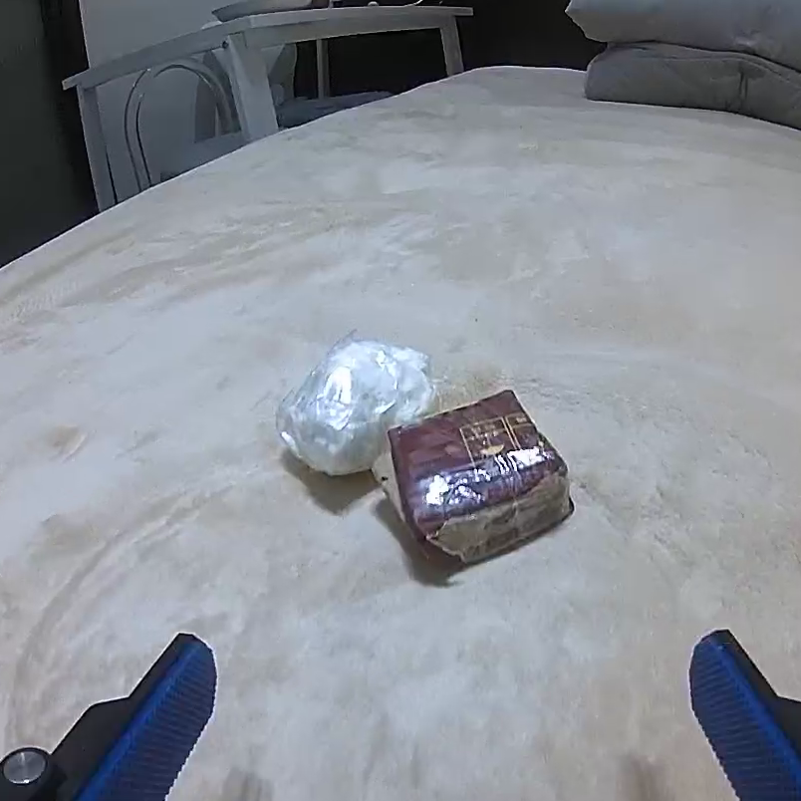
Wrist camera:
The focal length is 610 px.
Range to the packet at (478, 485)? Round it.
Roughly 0.20 meters
Is the packet at (478, 485) more than 0.07 meters in width?
No
I'd like to know which is nearer the camera: the wad at (354, 403) or the folded grey duvet at (730, 38).
The wad
How big is the wad at (354, 403) along its longest side? Round it.
Roughly 0.06 meters
Estimate the camera's range to the white desk at (251, 76). Round it.
Roughly 0.88 meters
